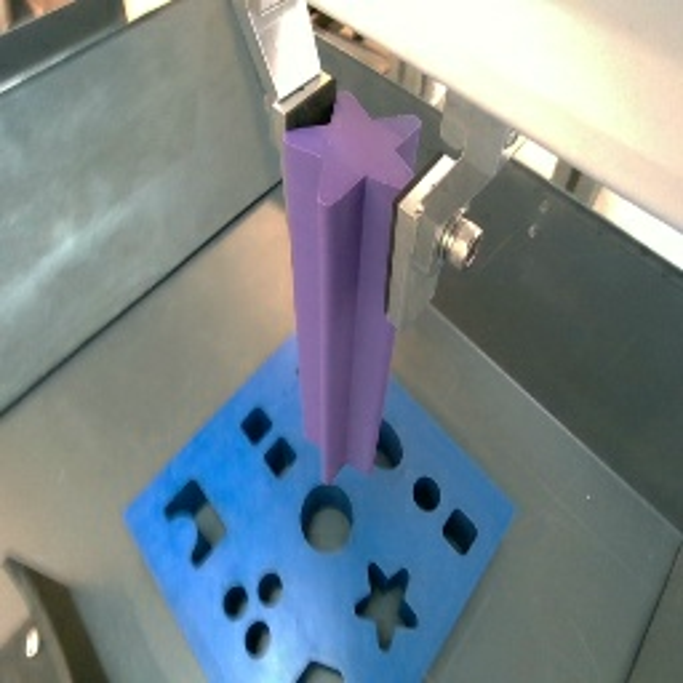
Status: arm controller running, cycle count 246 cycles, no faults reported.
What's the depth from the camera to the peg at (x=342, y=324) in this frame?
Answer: 15.5 centimetres
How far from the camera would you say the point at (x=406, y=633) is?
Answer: 29.4 centimetres
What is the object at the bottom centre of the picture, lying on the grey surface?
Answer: It is a blue board with holes of different shapes cut into it.
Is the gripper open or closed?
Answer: The gripper is closed on a purple star-shaped peg.
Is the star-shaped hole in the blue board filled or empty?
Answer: Empty
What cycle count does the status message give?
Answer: The cycle count is 246 cycles.
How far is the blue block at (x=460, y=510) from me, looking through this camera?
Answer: 33.1 centimetres
